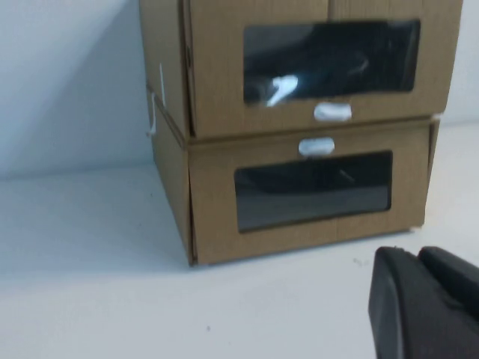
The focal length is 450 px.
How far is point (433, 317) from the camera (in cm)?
8.3
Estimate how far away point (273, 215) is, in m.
0.41
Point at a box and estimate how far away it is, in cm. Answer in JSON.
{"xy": [236, 67], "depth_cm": 33.5}
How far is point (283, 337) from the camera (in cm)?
32.2
